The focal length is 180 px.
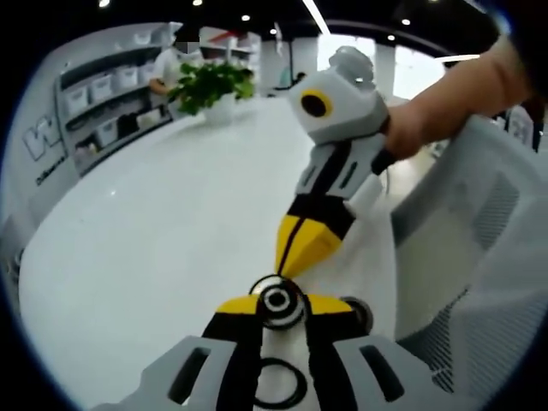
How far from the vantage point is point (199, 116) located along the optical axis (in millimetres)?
976

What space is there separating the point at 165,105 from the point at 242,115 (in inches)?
78.36

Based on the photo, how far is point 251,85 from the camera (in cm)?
63.3

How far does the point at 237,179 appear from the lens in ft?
1.016

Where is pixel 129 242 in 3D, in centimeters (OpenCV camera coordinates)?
(-22.2, 4.7, 20.0)

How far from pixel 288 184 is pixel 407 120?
0.198 metres

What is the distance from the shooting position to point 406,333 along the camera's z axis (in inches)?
5.19

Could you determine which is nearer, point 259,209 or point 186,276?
point 186,276

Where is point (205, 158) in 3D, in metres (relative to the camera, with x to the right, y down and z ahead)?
(-0.178, -0.125, 0.398)

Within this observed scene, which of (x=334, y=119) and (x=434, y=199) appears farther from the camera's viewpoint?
(x=434, y=199)

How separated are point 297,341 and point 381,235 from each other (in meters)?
0.156

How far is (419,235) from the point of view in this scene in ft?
0.614

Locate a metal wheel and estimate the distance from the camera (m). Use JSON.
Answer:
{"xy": [279, 297], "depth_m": 0.123}

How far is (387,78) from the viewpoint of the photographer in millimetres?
2690

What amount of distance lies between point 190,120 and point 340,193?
111.9cm

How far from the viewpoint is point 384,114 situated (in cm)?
12.2

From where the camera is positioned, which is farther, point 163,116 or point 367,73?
point 163,116

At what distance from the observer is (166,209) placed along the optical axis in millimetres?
255
